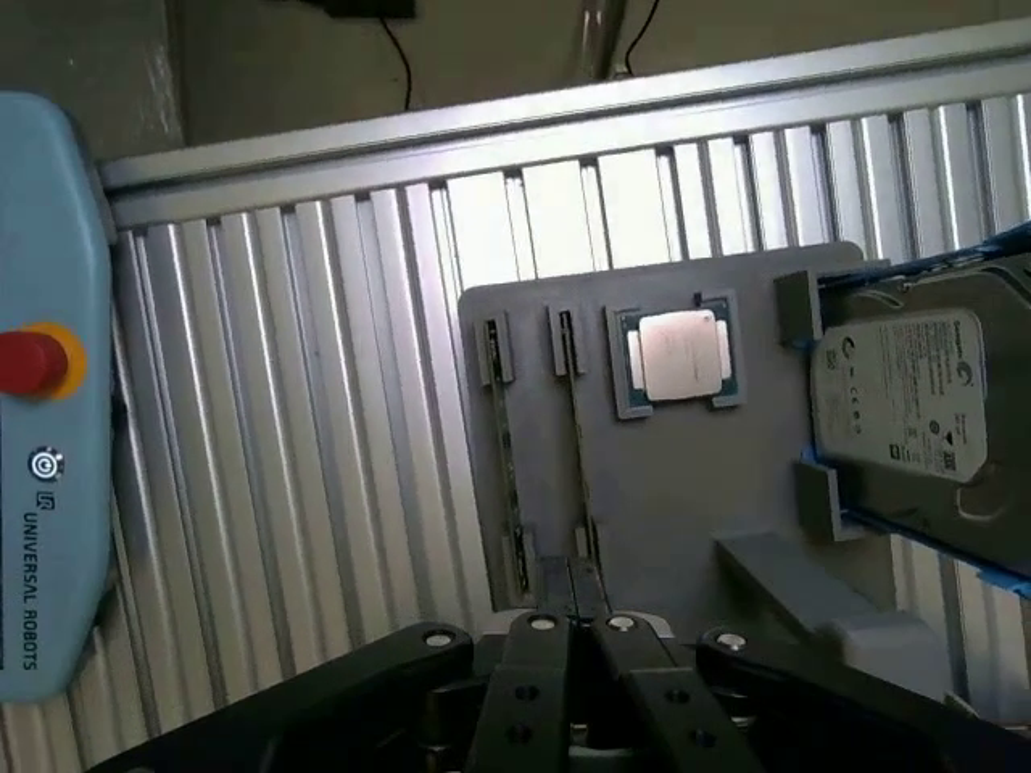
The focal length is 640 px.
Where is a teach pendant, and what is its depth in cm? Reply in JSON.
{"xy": [47, 403], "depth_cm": 29.7}
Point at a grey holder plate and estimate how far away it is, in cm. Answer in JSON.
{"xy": [675, 498], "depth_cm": 32.5}
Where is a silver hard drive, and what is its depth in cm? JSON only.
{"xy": [904, 396], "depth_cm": 24.0}
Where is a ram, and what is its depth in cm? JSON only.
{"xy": [577, 434], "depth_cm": 32.2}
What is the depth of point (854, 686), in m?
0.09
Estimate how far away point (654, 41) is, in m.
1.12
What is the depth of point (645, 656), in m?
0.10
